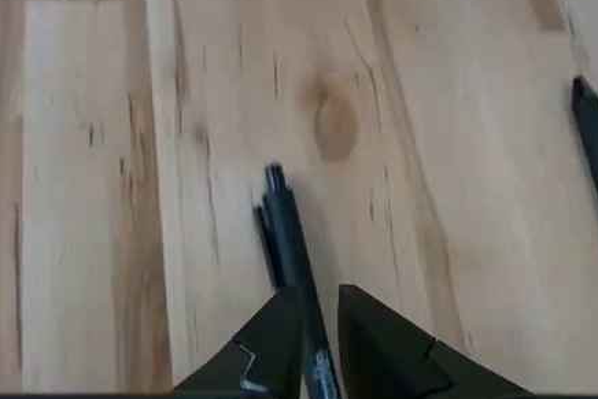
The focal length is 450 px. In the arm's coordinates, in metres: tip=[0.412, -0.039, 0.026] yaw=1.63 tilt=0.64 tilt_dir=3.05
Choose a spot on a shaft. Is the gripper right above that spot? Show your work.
Shaft: at (313, 348)
Going straight down, the gripper lands at: (307, 319)
Gap right in the picture ≈ 0.001 m
Gap up in the picture ≈ -0.010 m
Picture right, in the arm's axes = (cos(yaw), sin(yaw)) = (cos(1.63), sin(1.63)) = (-0.059, 0.998)
Picture up, in the arm's axes = (-sin(yaw), cos(yaw)) = (-0.998, -0.059)
Move = gap right × picture right + gap up × picture up = 0.001 × (-0.059, 0.998) + (-0.010) × (-0.998, -0.059) = (0.010, 0.002) m
New position = tip + move = (0.412, -0.039) + (0.010, 0.002) = (0.422, -0.037) m
Distance to move = √(0.010² + 0.002²) = 0.010 m
Lined up (within 0.02 m)? 0.010 < 0.02, so yes
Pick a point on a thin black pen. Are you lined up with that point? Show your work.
Thin black pen: at (291, 240)
Going straight down, the gripper lands at: (307, 319)
Gap right in the picture ≈ -0.006 m
Gap up in the picture ≈ 0.025 m
Picture right, in the arm's axes = (cos(yaw), sin(yaw)) = (cos(1.63), sin(1.63)) = (-0.059, 0.998)
Picture up, in the arm's axes = (-sin(yaw), cos(yaw)) = (-0.998, -0.059)
Move = gap right × picture right + gap up × picture up = -0.006 × (-0.059, 0.998) + 0.025 × (-0.998, -0.059) = (-0.025, -0.007) m
New position = tip + move = (0.412, -0.039) + (-0.025, -0.007) = (0.387, -0.046) m
Distance to move = √((-0.025)² + (-0.007)²) = 0.026 m
Lined up (within 0.02 m)? 0.026 ≥ 0.02, so no
